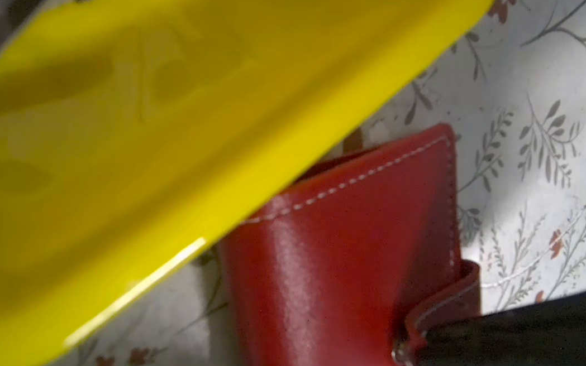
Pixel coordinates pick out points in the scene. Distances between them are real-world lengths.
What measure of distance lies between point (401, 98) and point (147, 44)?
71 mm

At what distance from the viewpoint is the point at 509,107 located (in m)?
0.144

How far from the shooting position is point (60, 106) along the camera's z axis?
6.8 cm

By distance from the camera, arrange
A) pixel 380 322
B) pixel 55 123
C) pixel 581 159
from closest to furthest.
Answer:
pixel 55 123
pixel 380 322
pixel 581 159

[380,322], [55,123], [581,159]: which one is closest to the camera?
[55,123]

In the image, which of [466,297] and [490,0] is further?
[466,297]

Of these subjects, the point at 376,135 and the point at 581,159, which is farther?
the point at 581,159

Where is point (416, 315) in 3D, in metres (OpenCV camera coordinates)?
(0.033, 0.033, 0.096)

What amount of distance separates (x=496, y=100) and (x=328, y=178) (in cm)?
9.2

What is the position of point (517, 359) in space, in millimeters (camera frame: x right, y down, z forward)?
(44, 32, 69)

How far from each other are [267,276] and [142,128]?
0.036 m

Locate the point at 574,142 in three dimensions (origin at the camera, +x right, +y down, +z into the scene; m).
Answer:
(0.127, -0.016, 0.173)

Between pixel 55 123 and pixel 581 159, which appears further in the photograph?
pixel 581 159

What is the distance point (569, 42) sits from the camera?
165 mm

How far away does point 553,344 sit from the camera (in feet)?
0.223

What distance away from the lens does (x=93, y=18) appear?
0.232 feet

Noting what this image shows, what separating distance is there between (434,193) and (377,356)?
1.67 inches

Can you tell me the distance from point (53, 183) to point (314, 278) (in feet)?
0.169

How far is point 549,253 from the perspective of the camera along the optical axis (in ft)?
0.549

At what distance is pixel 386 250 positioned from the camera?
91 millimetres

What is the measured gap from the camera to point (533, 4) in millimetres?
149

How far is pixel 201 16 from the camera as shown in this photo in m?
0.081
